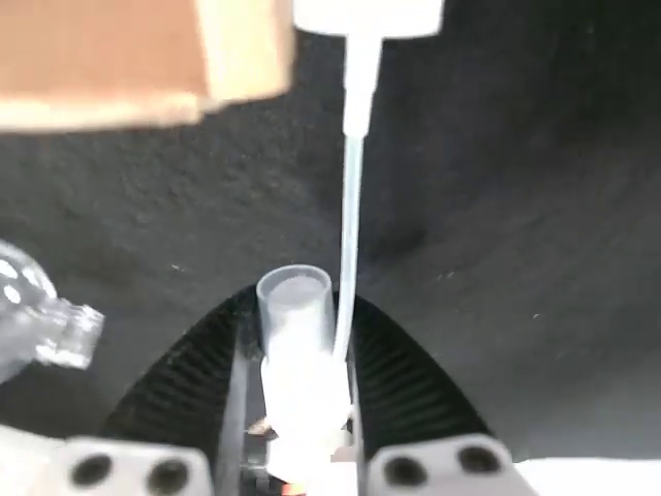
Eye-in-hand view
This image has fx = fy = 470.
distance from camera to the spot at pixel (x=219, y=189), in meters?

Its depth is about 0.126 meters.

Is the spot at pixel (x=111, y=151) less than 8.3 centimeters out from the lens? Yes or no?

No

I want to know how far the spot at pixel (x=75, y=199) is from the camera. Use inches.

I'd say 5.1 inches.

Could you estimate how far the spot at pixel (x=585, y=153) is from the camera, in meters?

The depth is 0.115 meters.

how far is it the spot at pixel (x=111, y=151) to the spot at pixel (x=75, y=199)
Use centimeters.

Roughly 2.3 centimeters.

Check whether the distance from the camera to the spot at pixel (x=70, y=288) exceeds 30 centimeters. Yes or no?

No

